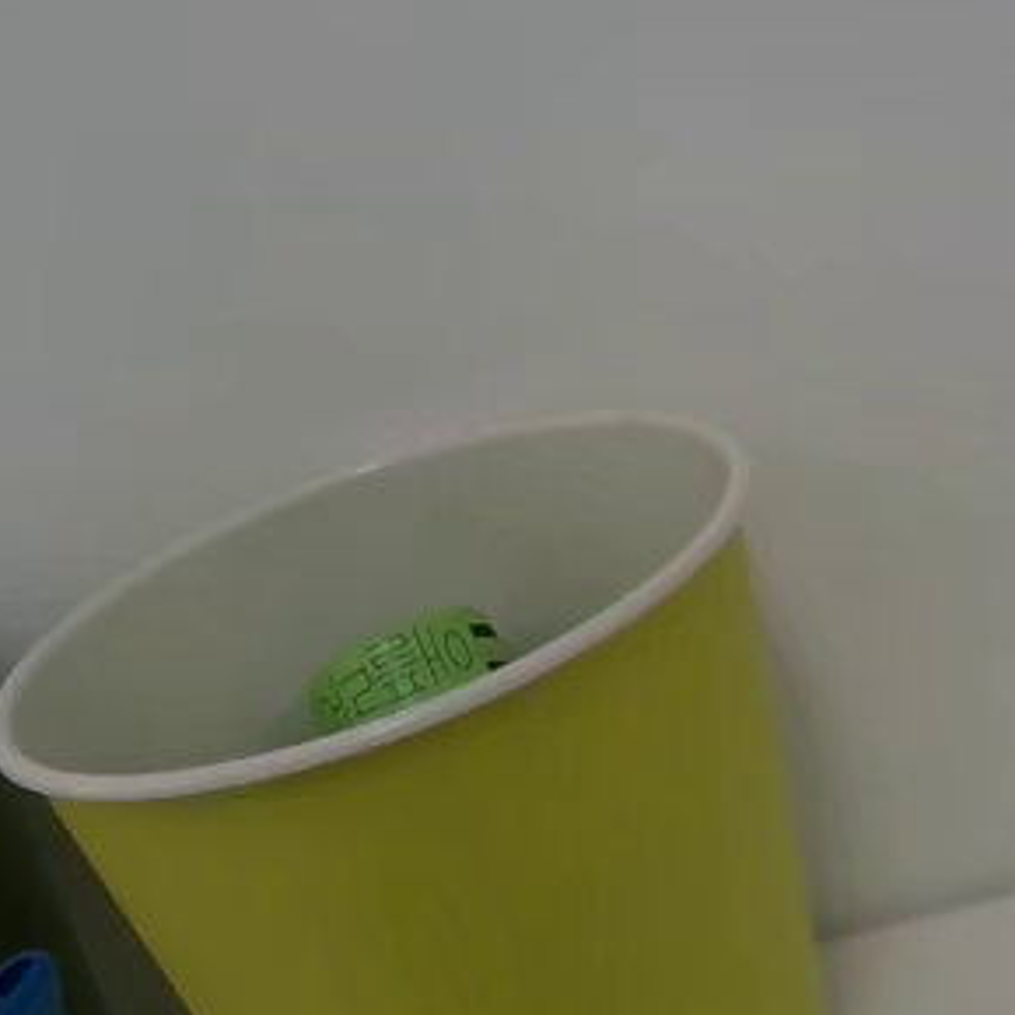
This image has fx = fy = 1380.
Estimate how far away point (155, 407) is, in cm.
44.8
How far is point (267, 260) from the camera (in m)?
0.430
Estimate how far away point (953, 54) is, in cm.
40.0
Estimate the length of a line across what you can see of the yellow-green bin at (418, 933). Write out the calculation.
True size ≈ 16.5 cm
Edges: (166, 971), (796, 877)
Apparent size = √((796 - 166)² + (971 - 877)²) = 637 px
